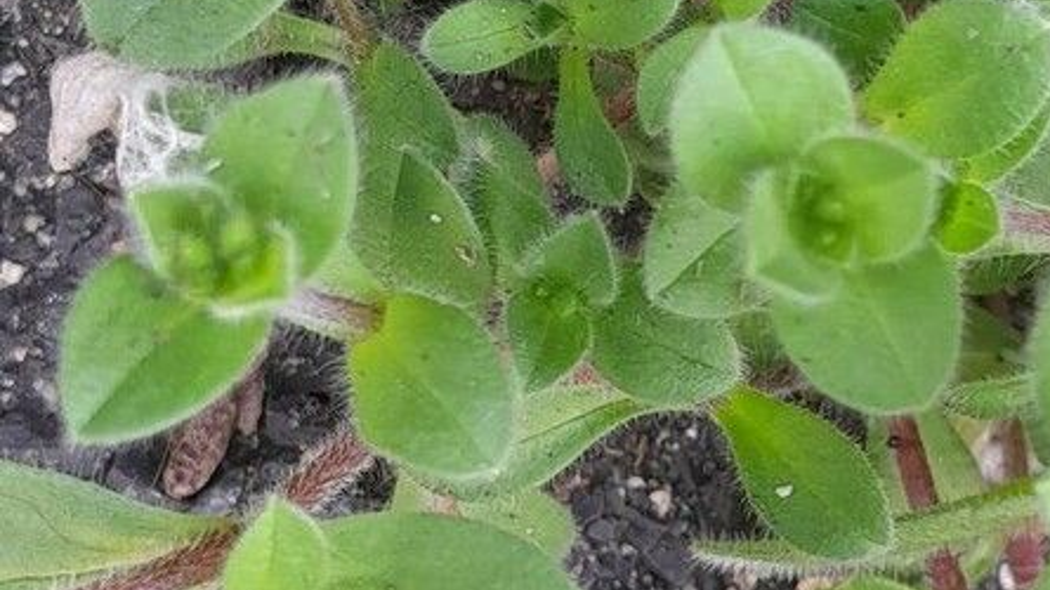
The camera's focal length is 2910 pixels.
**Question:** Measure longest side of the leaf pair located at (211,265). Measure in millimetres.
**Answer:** I'd put the leaf pair located at (211,265) at 24 millimetres.

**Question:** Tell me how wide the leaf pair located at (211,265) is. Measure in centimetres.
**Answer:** Just about 1.0 centimetres.

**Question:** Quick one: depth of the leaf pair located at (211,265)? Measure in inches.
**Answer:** 6.3 inches, roughly.

